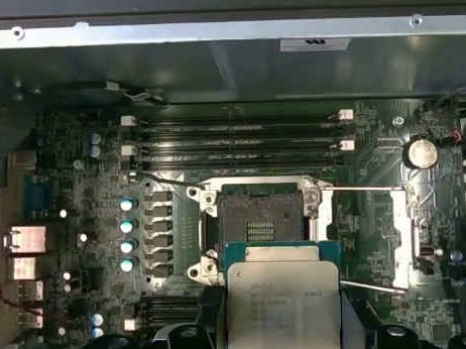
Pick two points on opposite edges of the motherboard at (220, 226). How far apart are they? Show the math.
Real size: about 30.0 cm
Endpoints: (12, 231), (465, 221)
Apparent size = sqrt((465 - 12)^2 + (231 - 221)^2) = 453 px
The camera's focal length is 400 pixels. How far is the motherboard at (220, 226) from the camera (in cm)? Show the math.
Depth = focal length * real size / apparent size = 400 * 30.0 / 453 = 26.5 cm
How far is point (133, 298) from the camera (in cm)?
27.6
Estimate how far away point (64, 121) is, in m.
0.287
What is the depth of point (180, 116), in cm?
28.6
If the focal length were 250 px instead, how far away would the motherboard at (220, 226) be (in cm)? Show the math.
Depth = focal length * real size / apparent size = 250 * 30.0 / 453 = 16.6 cm
